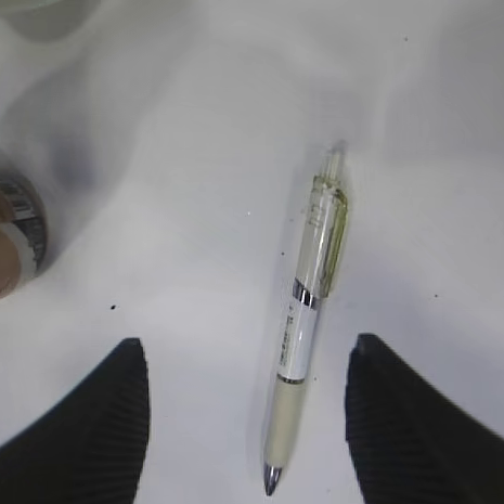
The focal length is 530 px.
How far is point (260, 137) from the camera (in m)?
0.219
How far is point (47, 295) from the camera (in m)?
0.249
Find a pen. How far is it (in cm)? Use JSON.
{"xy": [310, 310], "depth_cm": 21.6}
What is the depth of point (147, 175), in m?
0.231
